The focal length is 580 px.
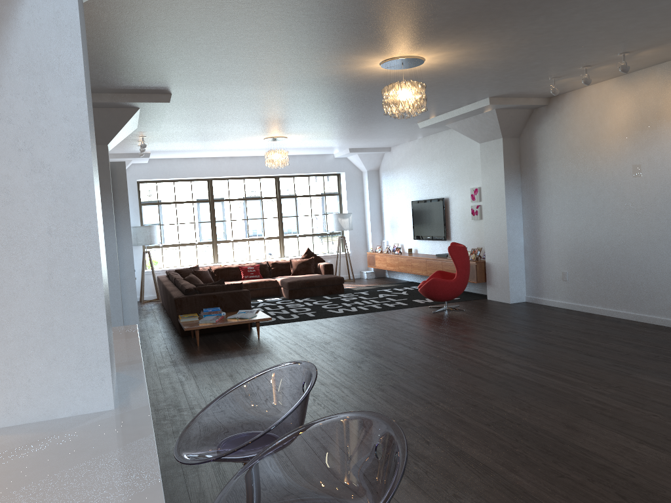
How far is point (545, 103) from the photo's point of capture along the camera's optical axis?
822 centimetres

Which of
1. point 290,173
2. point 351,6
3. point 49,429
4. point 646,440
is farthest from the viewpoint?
point 290,173

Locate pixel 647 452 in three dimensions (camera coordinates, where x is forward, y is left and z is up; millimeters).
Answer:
(3440, -1845, -1193)

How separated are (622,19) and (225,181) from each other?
9.74 m

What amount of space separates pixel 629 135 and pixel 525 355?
10.4ft

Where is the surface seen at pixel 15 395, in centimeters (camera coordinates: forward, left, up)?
(202, 111, -50)

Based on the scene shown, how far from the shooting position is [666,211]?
6.62 m

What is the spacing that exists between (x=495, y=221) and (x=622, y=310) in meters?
2.47

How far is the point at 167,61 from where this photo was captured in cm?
518

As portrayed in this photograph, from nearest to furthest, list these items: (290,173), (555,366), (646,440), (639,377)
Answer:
(646,440)
(639,377)
(555,366)
(290,173)

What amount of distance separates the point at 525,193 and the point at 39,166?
26.0 feet

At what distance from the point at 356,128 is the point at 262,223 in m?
4.39

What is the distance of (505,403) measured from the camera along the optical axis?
14.7ft

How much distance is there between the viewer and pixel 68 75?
2.05 metres

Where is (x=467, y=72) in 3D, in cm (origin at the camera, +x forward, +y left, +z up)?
(634, -144, 196)

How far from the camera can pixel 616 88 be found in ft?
23.4

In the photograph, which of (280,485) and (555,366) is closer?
(280,485)

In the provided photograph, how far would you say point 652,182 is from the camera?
22.2ft

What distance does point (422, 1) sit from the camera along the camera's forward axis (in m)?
4.11

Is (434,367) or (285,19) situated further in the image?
(434,367)

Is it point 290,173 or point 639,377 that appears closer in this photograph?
point 639,377

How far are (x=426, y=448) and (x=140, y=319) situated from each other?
7.17 meters

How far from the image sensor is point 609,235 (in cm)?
743
